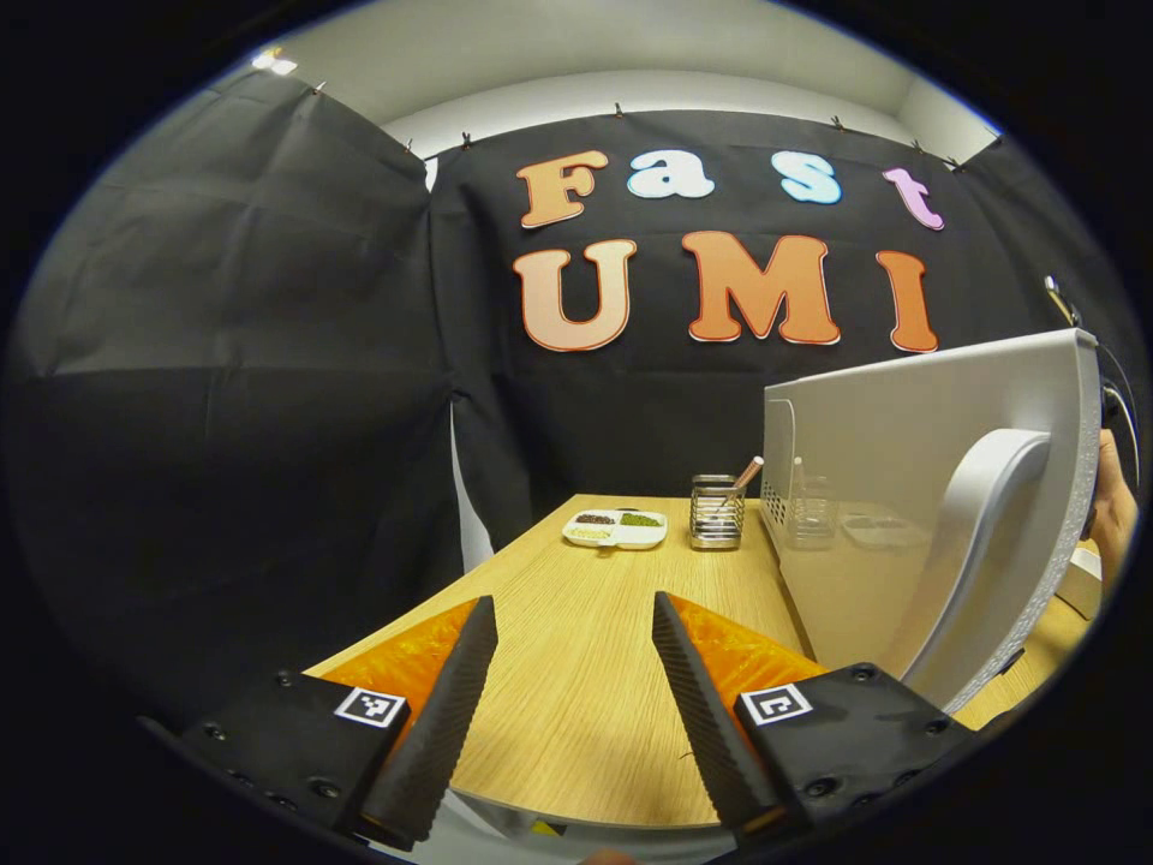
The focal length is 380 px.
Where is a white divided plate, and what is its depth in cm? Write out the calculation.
Pixel: (615, 528)
Opposite edges: (562, 529), (667, 529)
Size in pixels = 667 - 562 = 105 px
Actual size ≈ 16.4 cm
Distance = focal length · actual size / size in pixels = 380 · 16.4 / 105 = 59.4 cm
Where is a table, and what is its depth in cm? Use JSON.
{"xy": [579, 673], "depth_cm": 23.9}
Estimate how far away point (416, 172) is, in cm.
89.3
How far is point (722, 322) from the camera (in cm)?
78.4
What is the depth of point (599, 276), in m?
0.86
